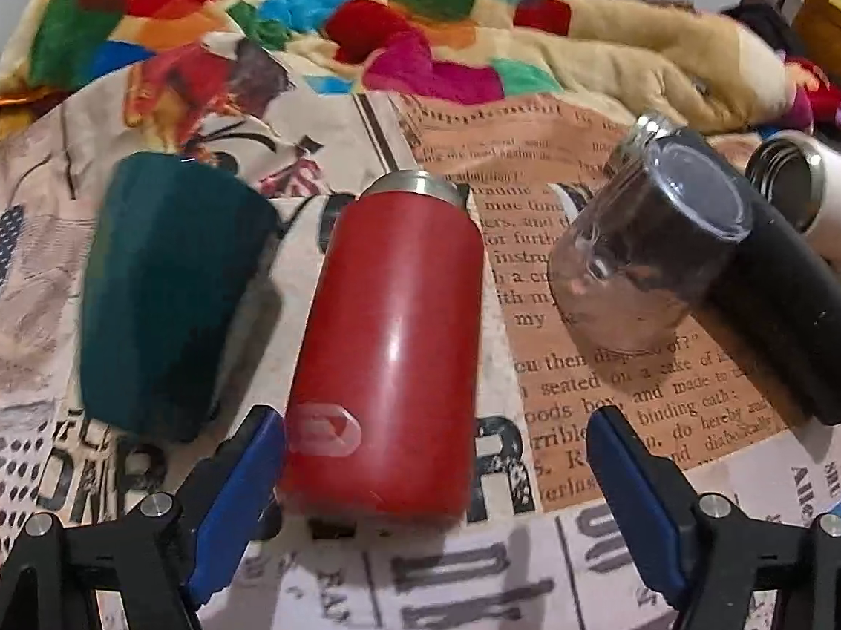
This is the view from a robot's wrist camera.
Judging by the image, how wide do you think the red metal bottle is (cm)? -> About 5.6 centimetres.
